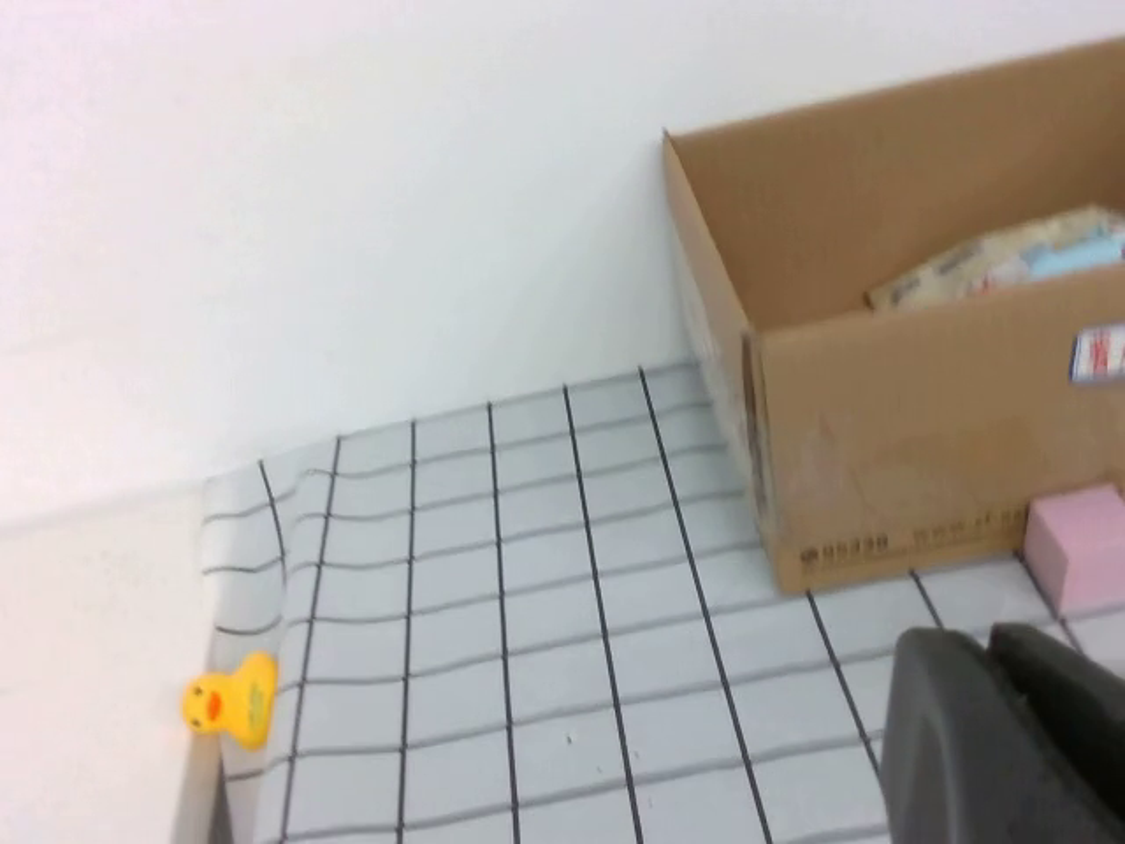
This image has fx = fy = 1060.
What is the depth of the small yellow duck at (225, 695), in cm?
53.0
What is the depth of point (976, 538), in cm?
48.5
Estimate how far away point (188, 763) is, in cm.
51.2
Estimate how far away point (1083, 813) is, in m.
0.077
